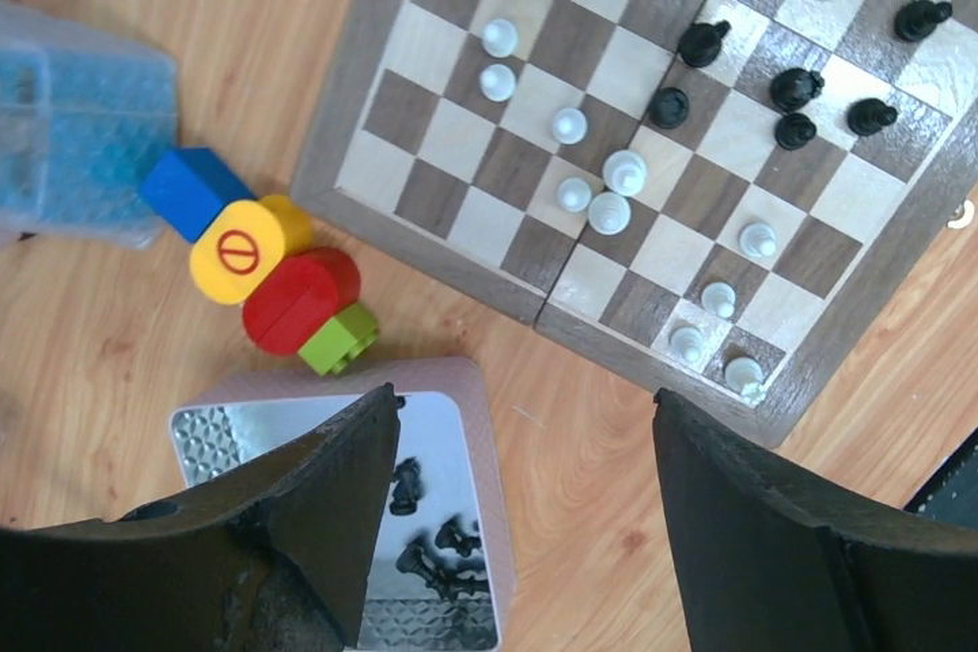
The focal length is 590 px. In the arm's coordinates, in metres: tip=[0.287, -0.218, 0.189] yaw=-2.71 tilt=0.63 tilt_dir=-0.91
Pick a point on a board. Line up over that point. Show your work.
Board: pixel (450, 169)
Going straight down, the gripper lands at: (577, 285)
Gap right in the image: about -0.064 m
Gap up in the image: about 0.055 m
Image right, in the arm's axes = (cos(yaw), sin(yaw)) = (cos(-2.71), sin(-2.71)) = (-0.908, -0.418)
Image up, in the arm's axes = (-sin(yaw), cos(yaw)) = (0.418, -0.908)
Move = gap right * image right + gap up * image up = -0.064 * (-0.908, -0.418) + 0.055 * (0.418, -0.908) = (0.081, -0.023) m
Goal = tip + move = (0.287, -0.218) + (0.081, -0.023) = (0.368, -0.241) m
Distance to move = sqrt(0.081^2 + (-0.023)^2) = 0.084 m
Already lined up (within 0.02 m)? 0.084 >= 0.02, so no
